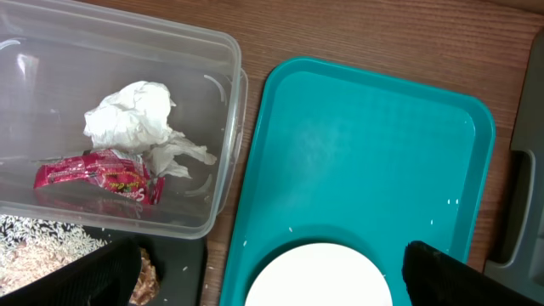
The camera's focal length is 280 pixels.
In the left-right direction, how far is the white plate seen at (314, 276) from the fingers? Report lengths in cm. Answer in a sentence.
That's 5.5 cm to the right.
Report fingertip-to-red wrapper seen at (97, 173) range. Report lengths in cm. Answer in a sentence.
I'd put it at 26.7 cm.
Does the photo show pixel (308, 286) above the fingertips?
No.
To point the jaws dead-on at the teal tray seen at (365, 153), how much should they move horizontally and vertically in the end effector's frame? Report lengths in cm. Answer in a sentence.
Move 12.1 cm to the right and 8.4 cm down.
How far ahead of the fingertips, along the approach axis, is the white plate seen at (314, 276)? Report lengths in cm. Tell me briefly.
Roughly 17.7 cm ahead of the tips.
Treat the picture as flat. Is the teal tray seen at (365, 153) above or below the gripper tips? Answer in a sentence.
The teal tray seen at (365, 153) appears above the gripper tips in the picture.
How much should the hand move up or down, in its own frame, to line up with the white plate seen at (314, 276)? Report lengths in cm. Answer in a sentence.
The gripper should go 22.4 cm down.
